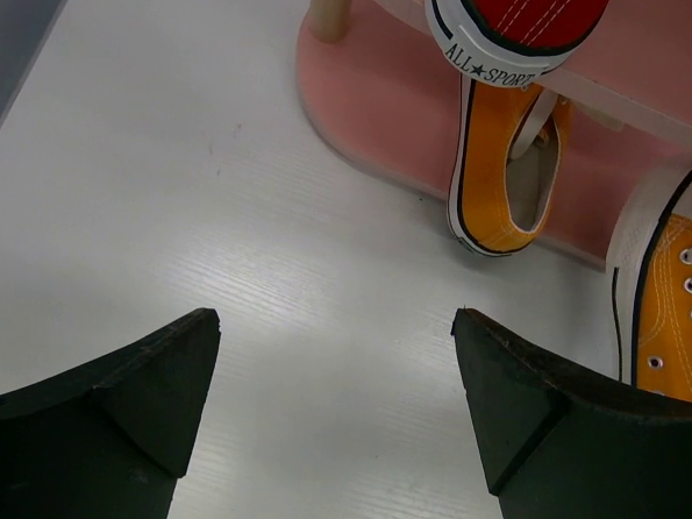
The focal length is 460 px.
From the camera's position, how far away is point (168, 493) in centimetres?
11.1

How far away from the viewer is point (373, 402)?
0.346 metres

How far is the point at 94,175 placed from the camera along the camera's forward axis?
0.347 m

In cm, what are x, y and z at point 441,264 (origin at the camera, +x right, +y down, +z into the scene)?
(7.8, 0.4, 36.9)

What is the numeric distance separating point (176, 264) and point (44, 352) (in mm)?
108

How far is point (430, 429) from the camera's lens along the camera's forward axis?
34.8 centimetres

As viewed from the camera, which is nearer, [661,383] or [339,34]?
[661,383]

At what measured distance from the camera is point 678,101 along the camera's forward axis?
0.186 metres

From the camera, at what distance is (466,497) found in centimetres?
34.3

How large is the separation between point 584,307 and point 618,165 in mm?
121

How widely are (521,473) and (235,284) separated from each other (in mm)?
282

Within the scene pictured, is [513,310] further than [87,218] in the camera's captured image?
Yes

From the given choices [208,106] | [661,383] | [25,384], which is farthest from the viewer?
[208,106]

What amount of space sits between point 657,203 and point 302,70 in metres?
0.264

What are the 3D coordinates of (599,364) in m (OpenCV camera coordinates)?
(0.212, 0.088, 0.373)

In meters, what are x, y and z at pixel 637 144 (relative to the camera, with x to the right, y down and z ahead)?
(0.245, -0.096, 0.376)

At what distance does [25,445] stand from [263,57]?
1.214 ft

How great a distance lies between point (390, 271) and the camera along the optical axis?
1.192ft

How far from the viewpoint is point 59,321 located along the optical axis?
0.327 m

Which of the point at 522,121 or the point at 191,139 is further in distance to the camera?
the point at 191,139

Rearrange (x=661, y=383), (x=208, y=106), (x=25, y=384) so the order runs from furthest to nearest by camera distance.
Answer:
(x=208, y=106)
(x=25, y=384)
(x=661, y=383)

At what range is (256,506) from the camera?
12.74 inches

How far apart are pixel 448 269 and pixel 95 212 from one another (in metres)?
0.276
